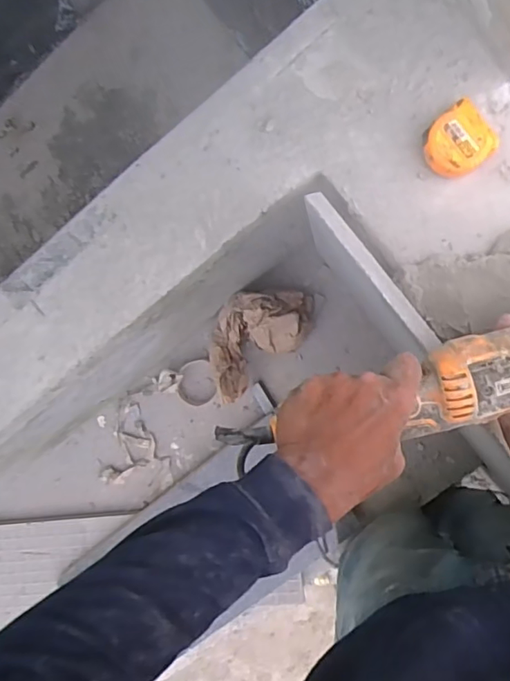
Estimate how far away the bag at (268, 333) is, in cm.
84.1
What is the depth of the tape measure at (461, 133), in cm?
50.0
